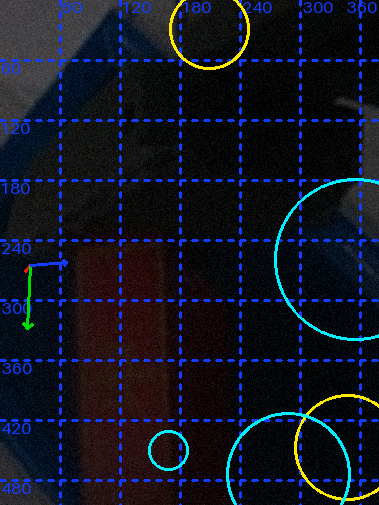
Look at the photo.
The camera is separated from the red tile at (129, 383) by 10.0 centimetres.
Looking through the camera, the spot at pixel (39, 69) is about 20.9 centimetres away.
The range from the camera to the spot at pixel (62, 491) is 16.2 centimetres.
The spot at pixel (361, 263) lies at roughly 15.8 centimetres from the camera.
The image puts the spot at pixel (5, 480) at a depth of 18.7 centimetres.
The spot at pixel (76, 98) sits 18.5 centimetres from the camera.
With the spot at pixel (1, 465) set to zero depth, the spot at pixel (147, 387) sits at -8.9 centimetres.
